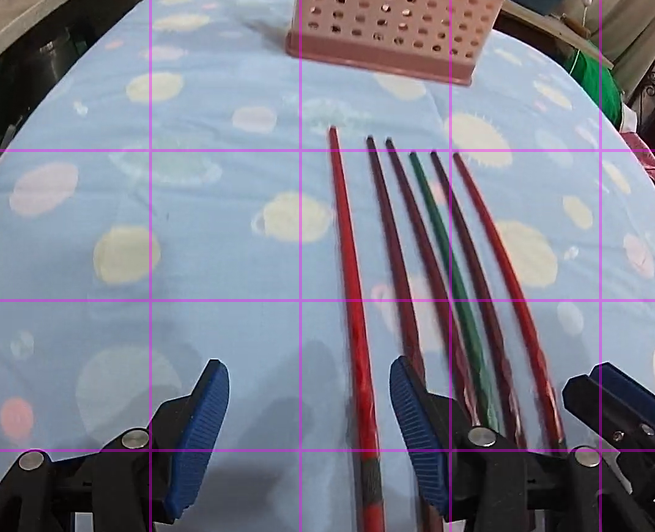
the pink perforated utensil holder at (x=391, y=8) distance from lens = 10.1 in
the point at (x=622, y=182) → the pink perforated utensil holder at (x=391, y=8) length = 11.8 in
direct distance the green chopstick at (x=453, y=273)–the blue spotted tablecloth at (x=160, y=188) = 6.5 in
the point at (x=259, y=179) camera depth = 8.1 in
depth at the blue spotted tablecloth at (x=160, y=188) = 7.5 in
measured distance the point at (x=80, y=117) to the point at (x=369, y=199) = 8.3 in
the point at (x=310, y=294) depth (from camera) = 6.8 in
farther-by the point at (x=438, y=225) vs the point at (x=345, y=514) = 3.4 in
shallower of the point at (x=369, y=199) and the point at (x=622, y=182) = the point at (x=369, y=199)
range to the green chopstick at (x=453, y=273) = 7.7 in
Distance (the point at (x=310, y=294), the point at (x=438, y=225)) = 3.5 in
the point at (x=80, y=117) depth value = 8.3 in
